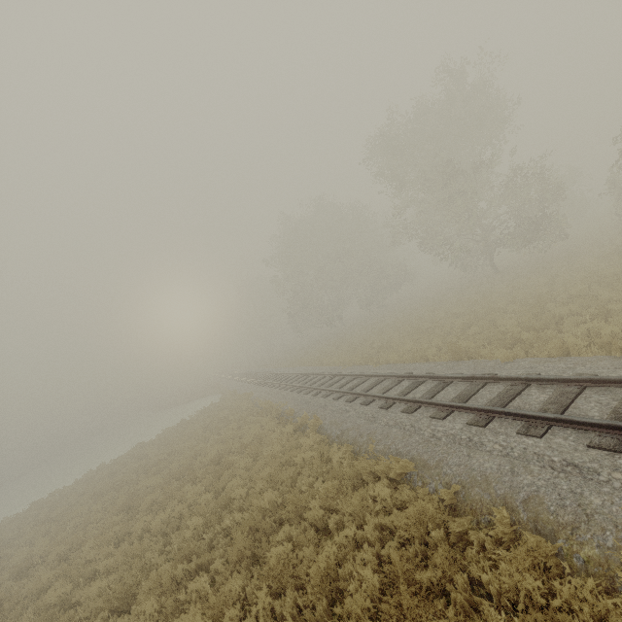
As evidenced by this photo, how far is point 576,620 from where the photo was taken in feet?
11.4

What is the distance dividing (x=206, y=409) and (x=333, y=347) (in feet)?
44.2

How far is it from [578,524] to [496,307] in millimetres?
15212

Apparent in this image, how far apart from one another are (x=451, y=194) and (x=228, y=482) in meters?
22.7

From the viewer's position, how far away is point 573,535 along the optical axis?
431cm

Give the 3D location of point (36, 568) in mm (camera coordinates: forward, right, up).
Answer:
(12266, -10828, -10138)

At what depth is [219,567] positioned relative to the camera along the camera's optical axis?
21.6 ft

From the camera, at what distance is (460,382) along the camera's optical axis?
9852 millimetres

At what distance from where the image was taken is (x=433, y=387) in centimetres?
1025

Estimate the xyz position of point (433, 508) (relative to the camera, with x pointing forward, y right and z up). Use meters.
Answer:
(5.83, 2.31, -3.71)

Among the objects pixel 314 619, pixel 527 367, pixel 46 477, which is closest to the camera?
pixel 314 619

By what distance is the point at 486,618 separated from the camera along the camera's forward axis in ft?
13.8

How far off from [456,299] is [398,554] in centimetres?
2228

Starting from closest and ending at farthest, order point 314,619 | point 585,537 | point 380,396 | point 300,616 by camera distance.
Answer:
point 585,537 → point 314,619 → point 300,616 → point 380,396

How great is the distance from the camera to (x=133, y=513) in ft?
42.0

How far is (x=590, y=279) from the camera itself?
14.0 meters

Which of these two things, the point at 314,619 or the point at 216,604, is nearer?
the point at 314,619

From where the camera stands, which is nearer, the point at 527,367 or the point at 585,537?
the point at 585,537

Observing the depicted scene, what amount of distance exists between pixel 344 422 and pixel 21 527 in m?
22.0

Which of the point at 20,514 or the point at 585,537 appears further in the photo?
the point at 20,514
